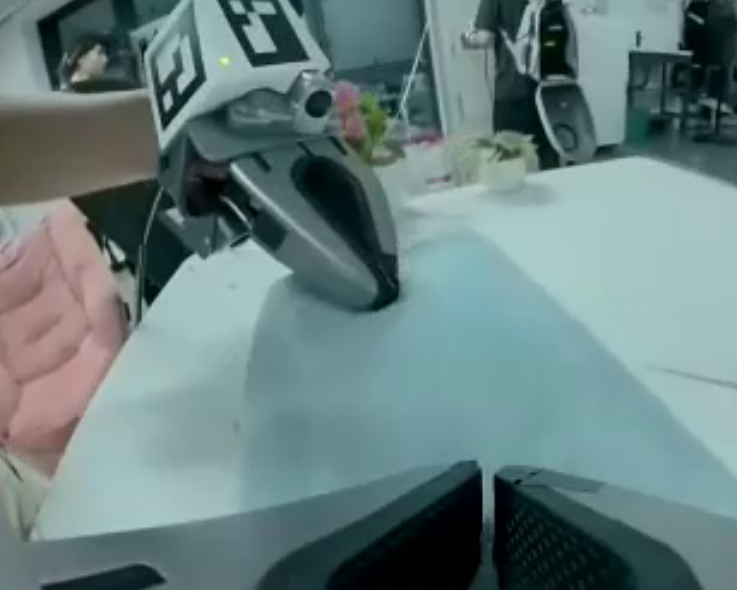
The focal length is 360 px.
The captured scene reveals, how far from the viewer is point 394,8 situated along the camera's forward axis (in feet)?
8.492

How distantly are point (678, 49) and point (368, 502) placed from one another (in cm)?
409.9

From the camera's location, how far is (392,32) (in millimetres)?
2679

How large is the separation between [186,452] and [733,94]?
4808mm

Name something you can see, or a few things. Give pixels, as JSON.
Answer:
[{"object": "person", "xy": [522, 32]}, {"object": "pink chair", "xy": [6, 332]}]

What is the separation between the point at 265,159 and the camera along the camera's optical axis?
0.197m

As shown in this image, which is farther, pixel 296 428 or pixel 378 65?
pixel 378 65

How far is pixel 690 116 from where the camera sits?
2311mm

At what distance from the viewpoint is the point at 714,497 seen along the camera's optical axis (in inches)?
3.43

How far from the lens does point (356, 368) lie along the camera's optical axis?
0.222m

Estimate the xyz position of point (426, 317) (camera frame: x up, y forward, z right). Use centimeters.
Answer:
(-1.6, 24.7, 3.8)

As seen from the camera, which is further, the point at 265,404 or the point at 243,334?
the point at 243,334

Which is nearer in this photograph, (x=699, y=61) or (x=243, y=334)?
(x=243, y=334)

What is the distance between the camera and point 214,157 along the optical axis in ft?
0.586

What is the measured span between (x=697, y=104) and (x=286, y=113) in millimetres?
4140

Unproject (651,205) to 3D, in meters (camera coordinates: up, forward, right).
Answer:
(0.102, 0.307, 0.301)

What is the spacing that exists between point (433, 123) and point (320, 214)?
10.321ft

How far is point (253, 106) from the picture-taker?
0.192 m
